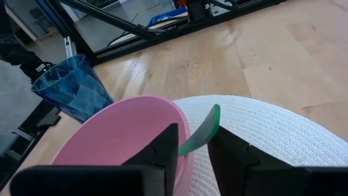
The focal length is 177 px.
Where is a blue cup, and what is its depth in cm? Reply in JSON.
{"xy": [73, 90], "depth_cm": 25.9}
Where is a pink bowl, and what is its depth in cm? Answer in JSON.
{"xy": [117, 137], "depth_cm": 22.1}
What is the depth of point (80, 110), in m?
0.278
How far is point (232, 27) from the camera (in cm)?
40.0
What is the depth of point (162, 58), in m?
0.422
